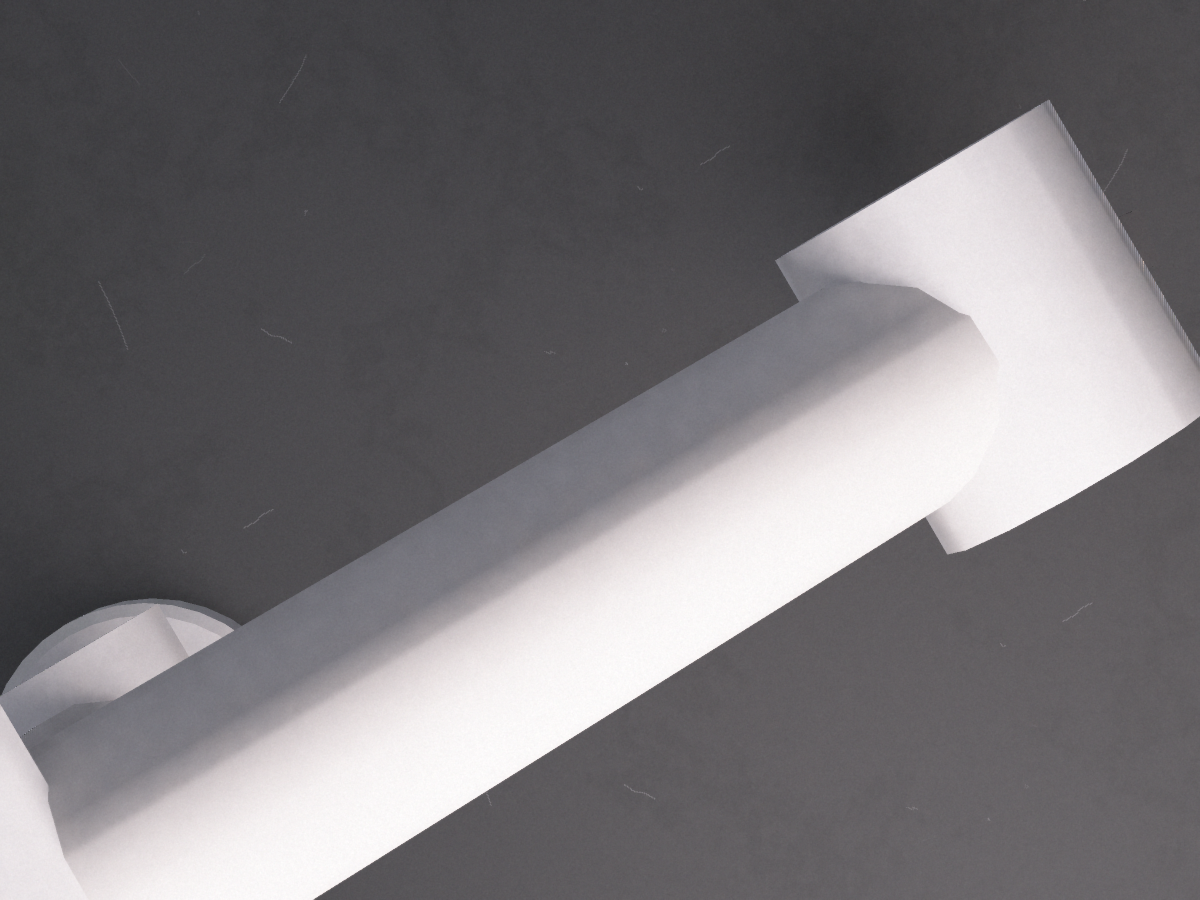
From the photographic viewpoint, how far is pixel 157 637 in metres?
1.431

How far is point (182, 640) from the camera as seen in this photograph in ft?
5.040

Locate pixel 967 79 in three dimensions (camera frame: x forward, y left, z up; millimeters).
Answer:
(1566, -128, 129)

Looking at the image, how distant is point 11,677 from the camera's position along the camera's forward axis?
154.0 cm

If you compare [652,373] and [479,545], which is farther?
[652,373]

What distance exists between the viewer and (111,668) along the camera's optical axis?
1.413 meters

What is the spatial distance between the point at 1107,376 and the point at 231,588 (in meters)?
0.495

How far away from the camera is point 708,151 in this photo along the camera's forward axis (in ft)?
5.141

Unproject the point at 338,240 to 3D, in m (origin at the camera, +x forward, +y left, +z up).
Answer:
(1.568, 0.091, 0.073)

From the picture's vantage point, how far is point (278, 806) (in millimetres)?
1036

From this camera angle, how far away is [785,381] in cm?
112.8

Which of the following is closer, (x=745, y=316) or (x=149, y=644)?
(x=149, y=644)

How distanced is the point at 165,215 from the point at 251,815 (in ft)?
1.852

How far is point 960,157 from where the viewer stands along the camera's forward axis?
115.1cm

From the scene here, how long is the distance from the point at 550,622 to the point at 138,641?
1.218 ft

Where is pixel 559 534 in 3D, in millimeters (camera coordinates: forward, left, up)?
(1088, 10, -20)

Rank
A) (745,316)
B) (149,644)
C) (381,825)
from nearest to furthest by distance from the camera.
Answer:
(381,825) < (149,644) < (745,316)

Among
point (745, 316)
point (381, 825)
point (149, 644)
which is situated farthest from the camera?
point (745, 316)

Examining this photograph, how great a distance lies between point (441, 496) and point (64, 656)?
0.142 m

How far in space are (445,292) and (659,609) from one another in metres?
0.486

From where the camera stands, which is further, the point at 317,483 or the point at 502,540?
the point at 317,483

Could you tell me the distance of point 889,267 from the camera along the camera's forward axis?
3.790ft

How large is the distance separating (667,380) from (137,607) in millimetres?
439
